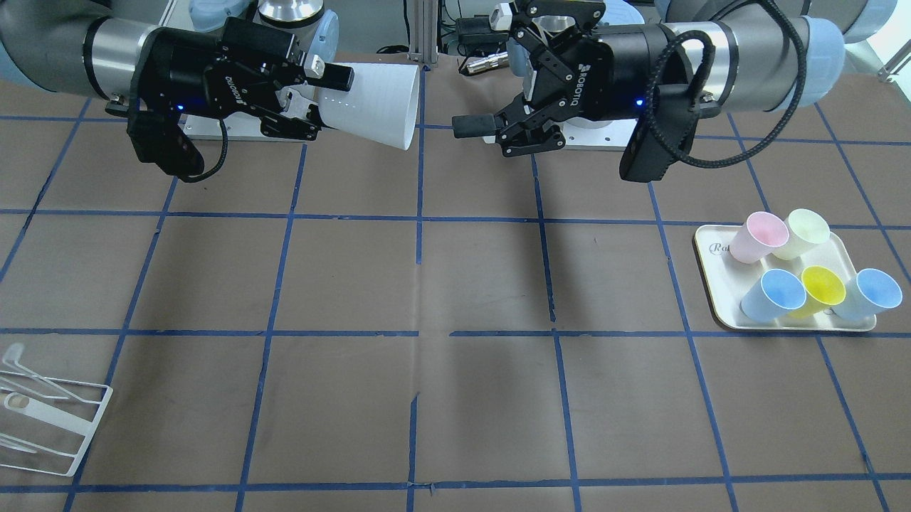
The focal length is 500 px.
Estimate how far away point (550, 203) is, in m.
0.999
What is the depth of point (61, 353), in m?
0.803
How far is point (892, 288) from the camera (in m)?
0.860
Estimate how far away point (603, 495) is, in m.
0.739
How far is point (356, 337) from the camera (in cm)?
84.0
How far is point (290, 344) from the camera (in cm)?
83.3
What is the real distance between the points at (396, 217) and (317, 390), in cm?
35.6
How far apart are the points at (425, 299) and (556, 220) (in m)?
0.310
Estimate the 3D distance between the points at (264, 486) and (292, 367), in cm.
17.8
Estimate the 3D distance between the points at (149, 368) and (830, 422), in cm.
111.1
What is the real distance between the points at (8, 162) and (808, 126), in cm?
171.8
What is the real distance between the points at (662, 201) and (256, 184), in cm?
82.7
